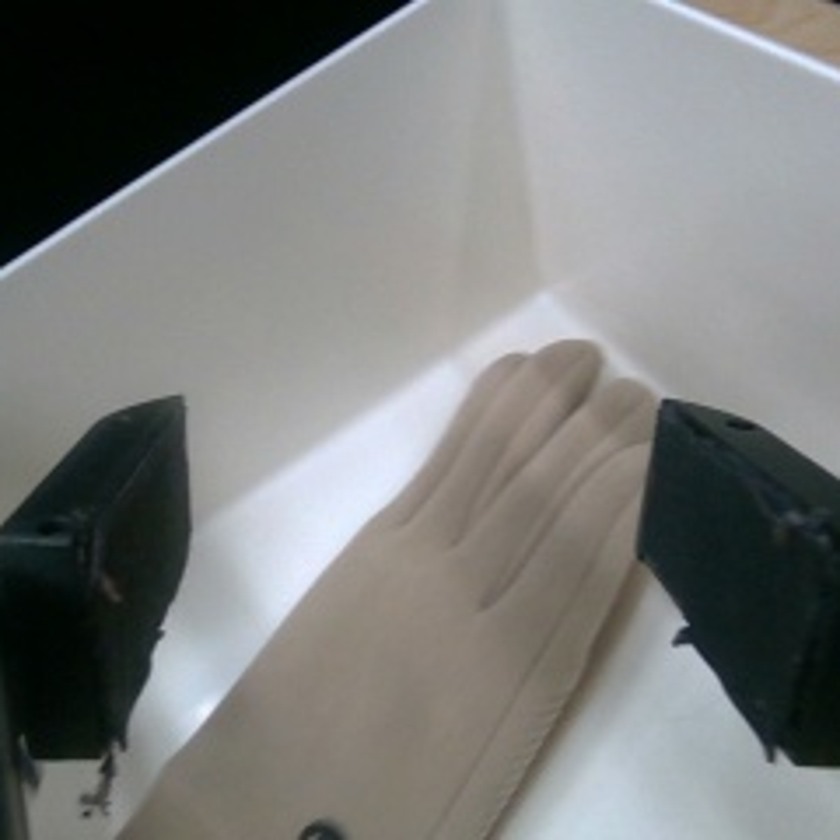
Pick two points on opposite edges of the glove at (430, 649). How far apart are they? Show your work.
True span ~ 8.3 cm
Edge pixels: (330, 568), (543, 739)
Span in pixels = sqrt((543 - 330)**2 + (739 - 568)**2) = 273 px
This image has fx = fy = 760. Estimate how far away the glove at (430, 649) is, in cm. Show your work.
Distance = focal length * true span / span in pixels = 760 * 8.3 / 273 = 23.1 cm
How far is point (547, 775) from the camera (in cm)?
22.1
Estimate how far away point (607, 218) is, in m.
0.24
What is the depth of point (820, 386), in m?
0.20
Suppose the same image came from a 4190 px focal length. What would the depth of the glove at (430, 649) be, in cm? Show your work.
Distance = focal length * true span / span in pixels = 4190 * 8.3 / 273 = 127.4 cm
